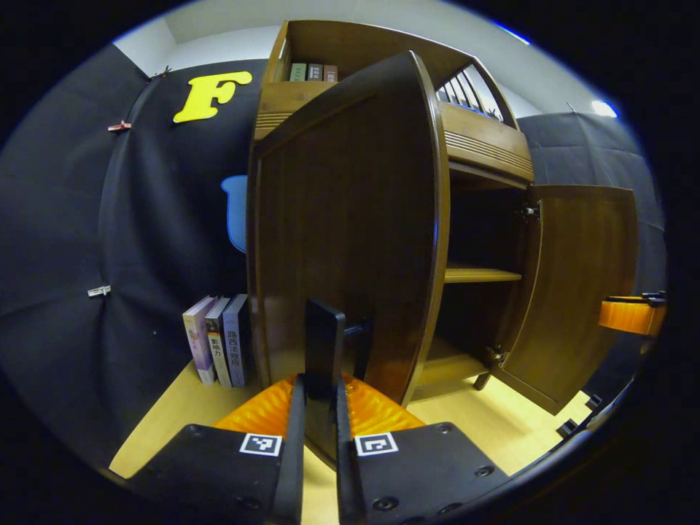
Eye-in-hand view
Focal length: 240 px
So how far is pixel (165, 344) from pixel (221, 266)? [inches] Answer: 19.2in
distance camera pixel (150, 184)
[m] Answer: Depth: 0.556m.
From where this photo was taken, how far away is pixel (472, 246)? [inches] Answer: Roughly 24.0in.
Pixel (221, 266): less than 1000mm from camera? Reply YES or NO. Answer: YES.
